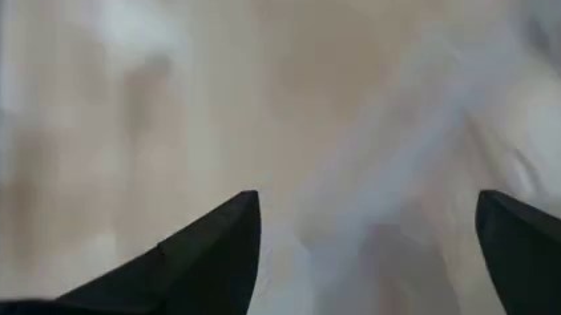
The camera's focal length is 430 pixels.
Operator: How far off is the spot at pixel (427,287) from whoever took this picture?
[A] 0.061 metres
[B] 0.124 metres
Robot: B
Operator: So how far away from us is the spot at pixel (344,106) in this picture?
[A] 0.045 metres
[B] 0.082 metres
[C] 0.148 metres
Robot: C
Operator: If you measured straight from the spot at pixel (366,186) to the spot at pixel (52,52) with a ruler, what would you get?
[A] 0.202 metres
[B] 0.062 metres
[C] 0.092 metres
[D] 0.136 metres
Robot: A
